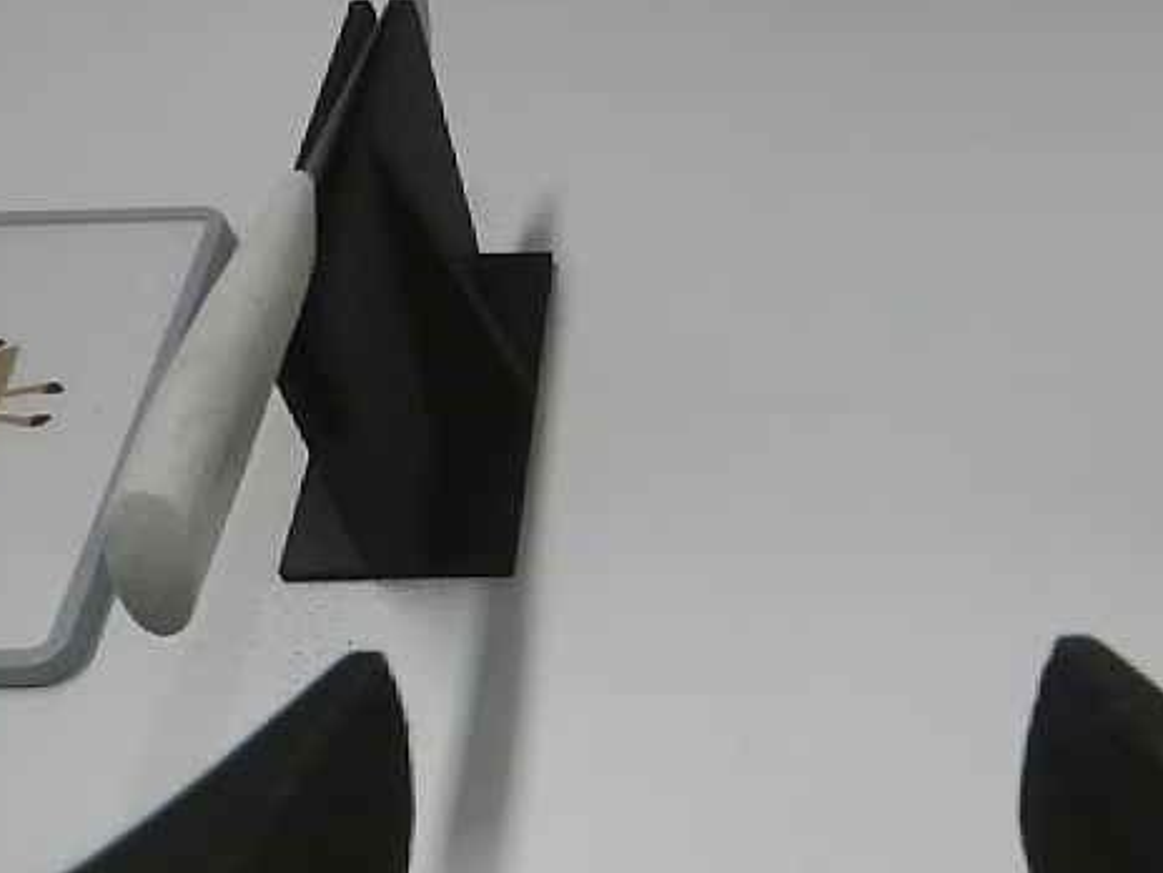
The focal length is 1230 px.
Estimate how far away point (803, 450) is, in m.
0.443
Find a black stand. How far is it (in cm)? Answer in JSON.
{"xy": [417, 357], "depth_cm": 40.8}
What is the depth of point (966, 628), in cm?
39.8
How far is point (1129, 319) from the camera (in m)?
0.476
